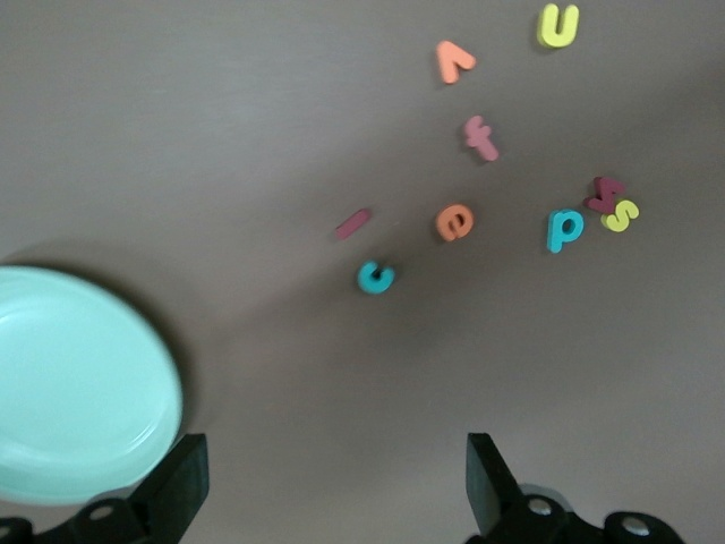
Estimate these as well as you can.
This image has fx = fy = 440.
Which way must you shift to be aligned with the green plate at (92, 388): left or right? left
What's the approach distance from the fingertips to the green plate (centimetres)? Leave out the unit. 17.1
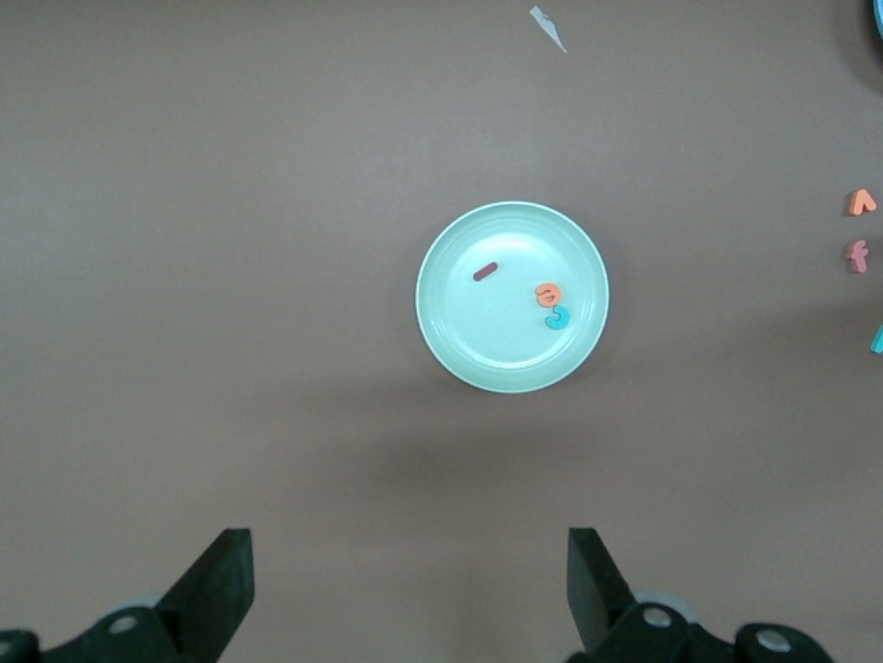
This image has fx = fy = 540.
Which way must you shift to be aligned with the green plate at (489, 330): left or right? right
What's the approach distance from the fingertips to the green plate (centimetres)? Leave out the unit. 41.3
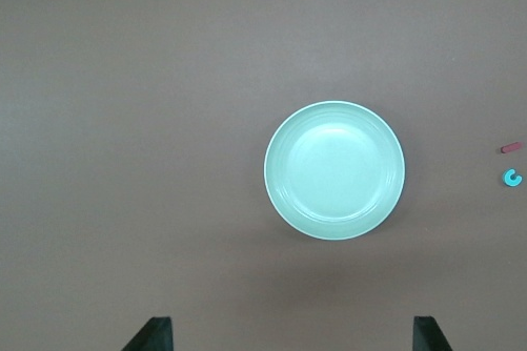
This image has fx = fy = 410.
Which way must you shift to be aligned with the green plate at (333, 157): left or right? right
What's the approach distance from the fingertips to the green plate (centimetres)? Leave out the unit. 43.1
